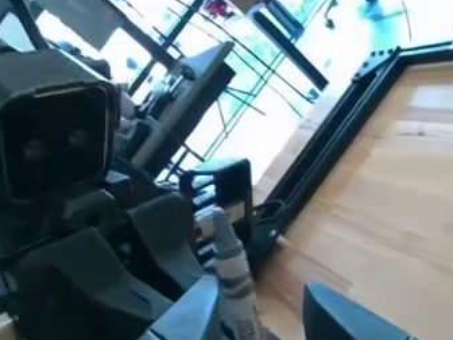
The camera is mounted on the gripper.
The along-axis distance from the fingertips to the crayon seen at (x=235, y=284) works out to 10 mm.
